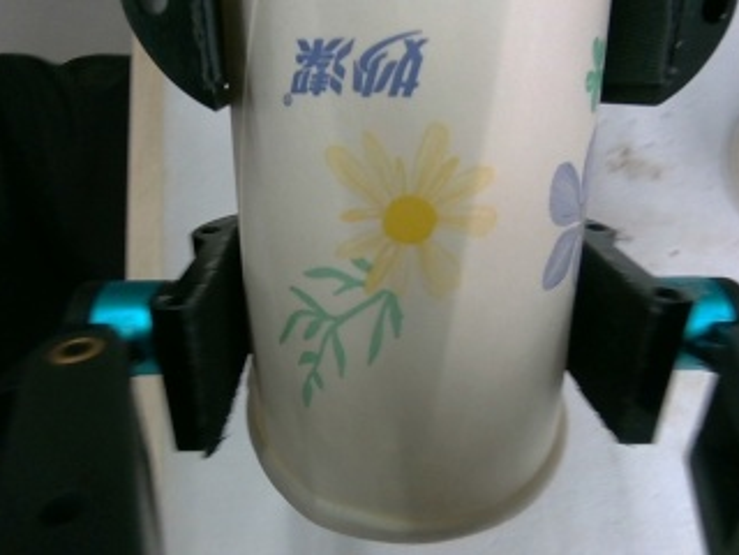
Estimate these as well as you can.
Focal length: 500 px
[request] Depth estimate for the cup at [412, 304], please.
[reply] 6.0 centimetres.
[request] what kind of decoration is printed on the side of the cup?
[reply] flowers and leaves
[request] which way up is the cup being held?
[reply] upside down
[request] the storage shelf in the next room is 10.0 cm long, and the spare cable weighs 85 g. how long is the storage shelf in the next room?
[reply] the storage shelf is 10.0 cm long.
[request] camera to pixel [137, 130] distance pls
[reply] I'd say 18.6 centimetres.
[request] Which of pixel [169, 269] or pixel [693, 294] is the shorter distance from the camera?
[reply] Going with pixel [693, 294].
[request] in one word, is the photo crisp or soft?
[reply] soft
